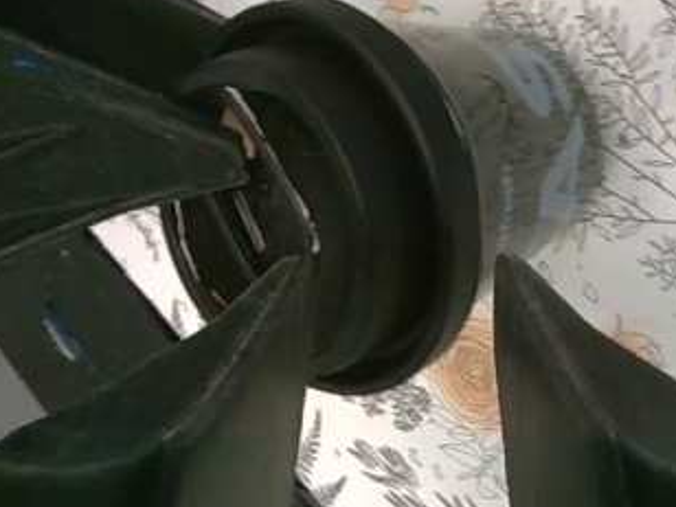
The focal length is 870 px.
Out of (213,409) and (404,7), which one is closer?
(213,409)

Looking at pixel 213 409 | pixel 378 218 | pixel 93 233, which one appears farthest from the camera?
pixel 93 233

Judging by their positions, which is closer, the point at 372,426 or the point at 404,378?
the point at 404,378

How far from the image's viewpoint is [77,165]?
181 millimetres

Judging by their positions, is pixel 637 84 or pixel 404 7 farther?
pixel 404 7

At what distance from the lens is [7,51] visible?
16.2 cm

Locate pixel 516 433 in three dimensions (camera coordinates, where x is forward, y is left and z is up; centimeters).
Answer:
(11.6, -2.4, -2.4)

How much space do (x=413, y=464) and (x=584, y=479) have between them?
26.2 cm

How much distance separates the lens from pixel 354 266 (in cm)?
16.9

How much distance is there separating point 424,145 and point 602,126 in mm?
101

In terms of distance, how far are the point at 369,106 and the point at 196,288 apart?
6.9 centimetres

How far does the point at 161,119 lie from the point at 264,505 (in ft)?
0.31

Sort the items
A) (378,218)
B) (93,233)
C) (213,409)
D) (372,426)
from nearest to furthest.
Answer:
(213,409) < (378,218) < (372,426) < (93,233)

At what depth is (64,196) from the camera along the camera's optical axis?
18.7cm

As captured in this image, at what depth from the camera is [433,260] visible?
0.559 ft

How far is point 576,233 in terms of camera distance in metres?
0.26

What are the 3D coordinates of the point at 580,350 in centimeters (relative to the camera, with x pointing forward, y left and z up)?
(9.9, -2.8, -1.1)

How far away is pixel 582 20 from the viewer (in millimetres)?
235

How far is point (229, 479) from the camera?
0.08 meters

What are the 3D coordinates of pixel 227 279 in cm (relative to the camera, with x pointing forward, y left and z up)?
(19.9, 2.5, -0.6)

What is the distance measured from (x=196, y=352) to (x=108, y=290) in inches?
13.63

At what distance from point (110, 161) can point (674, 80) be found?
14.6 centimetres

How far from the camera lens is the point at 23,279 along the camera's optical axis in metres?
0.49
